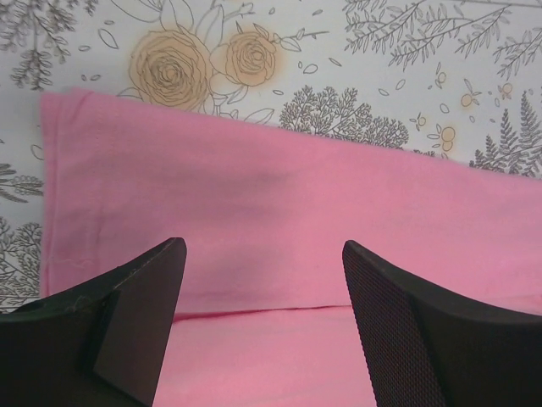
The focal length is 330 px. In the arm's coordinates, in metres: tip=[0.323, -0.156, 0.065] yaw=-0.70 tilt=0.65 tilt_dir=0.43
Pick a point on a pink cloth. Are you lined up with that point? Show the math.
Pink cloth: pixel (266, 203)
Spot straight below the gripper: (236, 214)
Error right in the image ≈ 0.018 m
Error up in the image ≈ 0.006 m
Image right, in the arm's axes = (cos(yaw), sin(yaw)) = (cos(-0.70), sin(-0.70)) = (0.765, -0.644)
Image up, in the arm's axes = (-sin(yaw), cos(yaw)) = (0.644, 0.765)
Move = error right · image right + error up · image up = 0.018 · (0.765, -0.644) + 0.006 · (0.644, 0.765) = (0.018, -0.007) m
New position = tip + move = (0.323, -0.156) + (0.018, -0.007) = (0.341, -0.163) m
Length of the move = √(0.018² + (-0.007)²) = 0.019 m
Lined up (within 0.02 m)? 0.019 < 0.02, so yes
